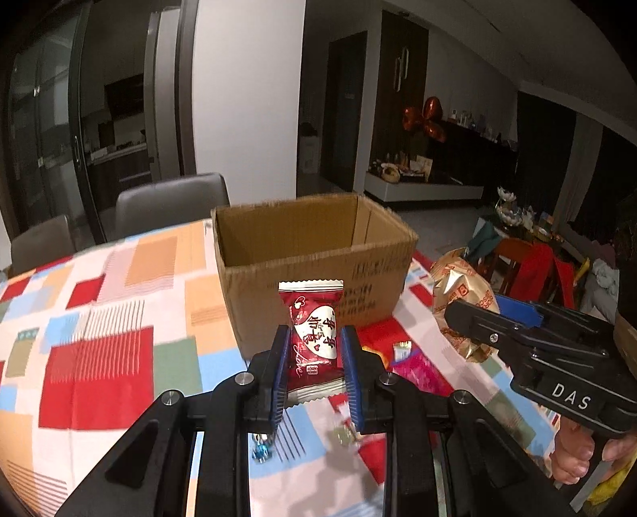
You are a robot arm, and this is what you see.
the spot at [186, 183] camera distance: 63 centimetres
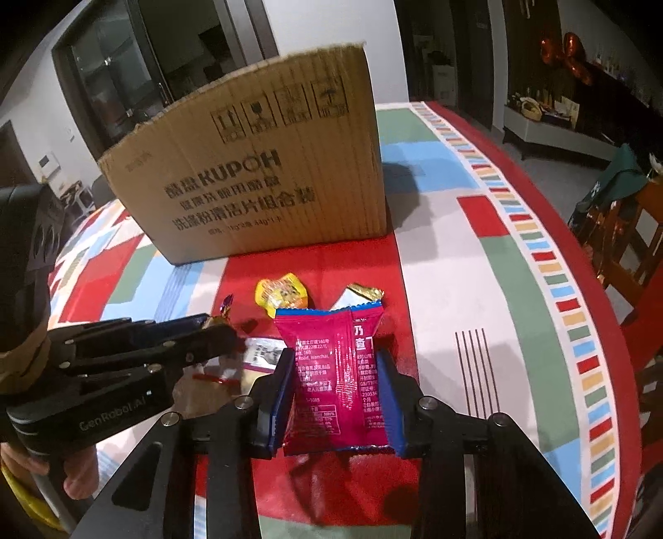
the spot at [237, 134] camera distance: 13 centimetres
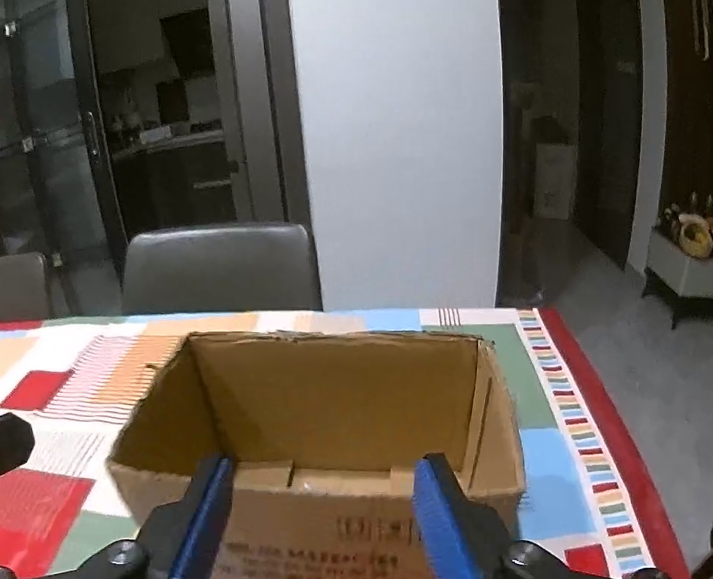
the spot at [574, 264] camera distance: 260 centimetres
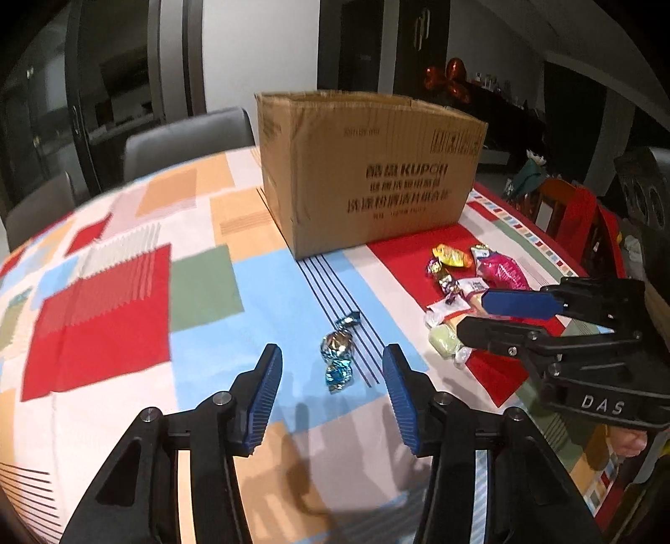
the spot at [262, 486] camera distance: 12 centimetres
